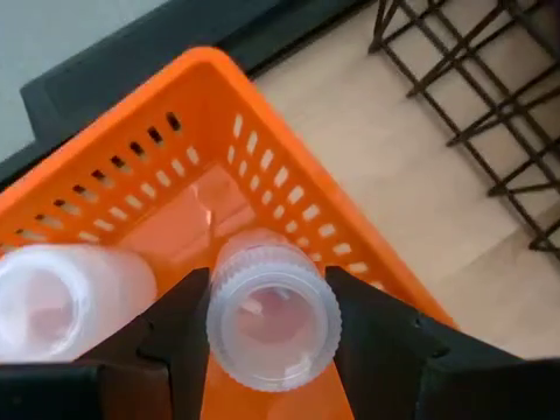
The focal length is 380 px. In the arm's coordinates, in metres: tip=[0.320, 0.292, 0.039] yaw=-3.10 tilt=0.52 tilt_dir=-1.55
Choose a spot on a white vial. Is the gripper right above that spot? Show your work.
White vial: at (266, 317)
Spot straight below the gripper: (266, 279)
Gap right in the picture ~ -0.002 m
Gap up in the picture ~ -0.009 m
Picture right, in the arm's axes = (cos(yaw), sin(yaw)) = (cos(-3.10), sin(-3.10)) = (-0.999, -0.042)
Picture up, in the arm's axes = (-sin(yaw), cos(yaw)) = (0.042, -0.999)
Move = gap right * picture right + gap up * picture up = -0.002 * (-0.999, -0.042) + (-0.009) * (0.042, -0.999) = (0.002, 0.009) m
Target = tip + move = (0.320, 0.292) + (0.002, 0.009) = (0.322, 0.301) m
Length of the move = sqrt(0.002**2 + 0.009**2) = 0.009 m
Lined up (within 0.02 m)? 0.009 < 0.02, so yes
